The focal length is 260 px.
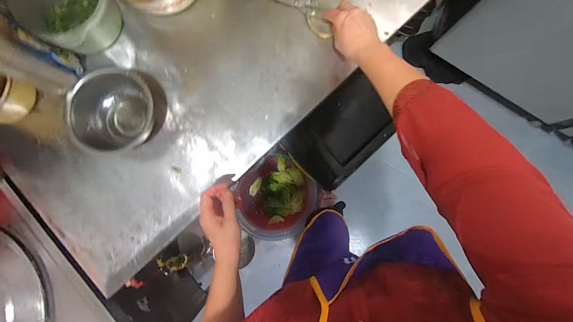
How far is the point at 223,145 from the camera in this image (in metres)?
0.523

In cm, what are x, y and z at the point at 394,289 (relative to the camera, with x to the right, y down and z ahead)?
(12.2, 14.6, 28.9)

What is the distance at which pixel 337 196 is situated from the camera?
125.7 cm

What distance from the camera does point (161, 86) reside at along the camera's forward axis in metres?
0.538

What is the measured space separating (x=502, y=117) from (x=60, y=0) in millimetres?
1668

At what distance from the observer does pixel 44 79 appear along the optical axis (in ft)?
1.447

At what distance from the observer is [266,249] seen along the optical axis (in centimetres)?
124.4

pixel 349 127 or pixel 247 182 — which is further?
pixel 247 182

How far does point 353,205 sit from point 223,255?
3.119 ft

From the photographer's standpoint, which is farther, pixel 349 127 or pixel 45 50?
pixel 349 127

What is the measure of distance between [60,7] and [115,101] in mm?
219

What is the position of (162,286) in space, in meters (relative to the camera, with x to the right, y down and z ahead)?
(-0.359, 0.364, 0.743)

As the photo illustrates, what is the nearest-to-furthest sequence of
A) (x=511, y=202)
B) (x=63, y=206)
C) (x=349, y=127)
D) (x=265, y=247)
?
1. (x=511, y=202)
2. (x=63, y=206)
3. (x=349, y=127)
4. (x=265, y=247)

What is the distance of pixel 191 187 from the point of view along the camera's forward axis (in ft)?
1.683

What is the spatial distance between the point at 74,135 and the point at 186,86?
22.6 centimetres

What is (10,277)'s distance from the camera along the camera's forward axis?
0.589 meters

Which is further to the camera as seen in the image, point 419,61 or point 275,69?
point 419,61

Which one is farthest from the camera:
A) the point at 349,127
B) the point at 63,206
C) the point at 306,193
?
the point at 306,193

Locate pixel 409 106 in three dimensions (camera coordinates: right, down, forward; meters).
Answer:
(0.160, -0.071, 0.332)

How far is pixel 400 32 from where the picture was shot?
1.034 metres

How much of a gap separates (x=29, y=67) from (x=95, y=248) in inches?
13.90

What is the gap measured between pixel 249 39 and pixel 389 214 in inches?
40.24

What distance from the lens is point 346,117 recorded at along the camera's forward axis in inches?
28.28
